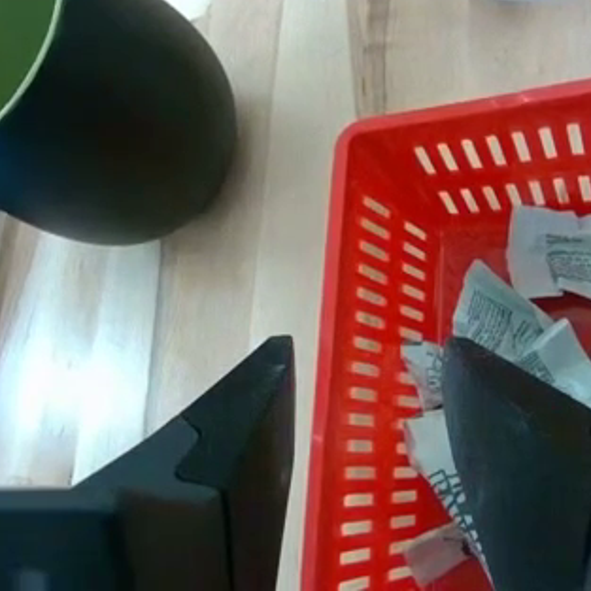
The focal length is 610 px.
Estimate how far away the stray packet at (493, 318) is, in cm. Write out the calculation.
Physical span ≈ 2.4 cm
Opposite edges: (462, 293), (526, 346)
Span in the image = √((526 − 462)² + (346 − 293)²) = 83 px
Depth = focal length × physical span / span in the image = 610 × 2.4 / 83 = 17.6 cm
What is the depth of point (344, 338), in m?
0.166
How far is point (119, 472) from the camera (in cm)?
6.1
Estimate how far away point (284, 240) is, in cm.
24.8
